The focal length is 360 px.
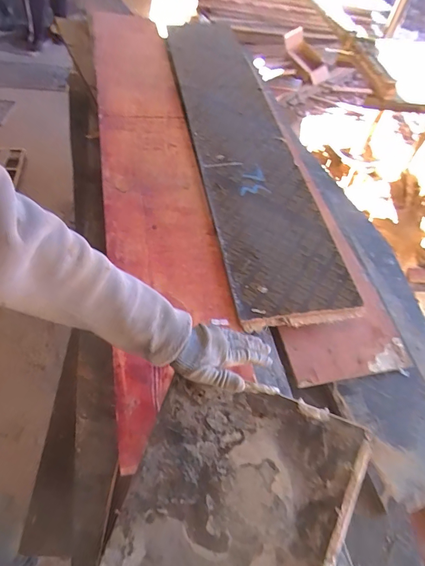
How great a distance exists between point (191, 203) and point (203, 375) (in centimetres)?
58.2

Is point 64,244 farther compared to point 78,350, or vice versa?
point 78,350

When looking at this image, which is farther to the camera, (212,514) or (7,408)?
(7,408)

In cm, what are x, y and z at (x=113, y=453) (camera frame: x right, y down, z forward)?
(-18.7, 32.2, 67.9)

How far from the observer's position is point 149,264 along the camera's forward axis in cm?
84.2

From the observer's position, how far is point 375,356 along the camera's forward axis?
82.6 centimetres

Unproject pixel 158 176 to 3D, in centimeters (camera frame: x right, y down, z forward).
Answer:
(-15.3, -30.3, 102.4)

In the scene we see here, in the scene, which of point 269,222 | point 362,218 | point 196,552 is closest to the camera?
point 196,552

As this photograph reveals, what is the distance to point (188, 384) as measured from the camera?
1.775 feet

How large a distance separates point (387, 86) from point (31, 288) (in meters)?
1.503

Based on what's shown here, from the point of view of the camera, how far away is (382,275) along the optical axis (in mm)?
1053

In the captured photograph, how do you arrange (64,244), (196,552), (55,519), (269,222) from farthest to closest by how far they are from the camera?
(269,222)
(55,519)
(196,552)
(64,244)

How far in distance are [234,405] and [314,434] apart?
0.121 m

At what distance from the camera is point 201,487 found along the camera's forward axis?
0.517 meters

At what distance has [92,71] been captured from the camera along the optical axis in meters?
1.220

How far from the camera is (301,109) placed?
98.77 inches

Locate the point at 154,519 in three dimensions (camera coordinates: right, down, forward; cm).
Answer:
(-8.3, 33.7, 51.4)

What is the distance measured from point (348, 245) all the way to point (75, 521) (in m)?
0.916

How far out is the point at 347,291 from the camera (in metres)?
0.841

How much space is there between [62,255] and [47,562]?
3.527 ft

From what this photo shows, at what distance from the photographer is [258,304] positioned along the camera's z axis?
0.815 meters

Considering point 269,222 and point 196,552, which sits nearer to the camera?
point 196,552

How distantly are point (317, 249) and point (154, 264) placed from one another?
1.337 feet
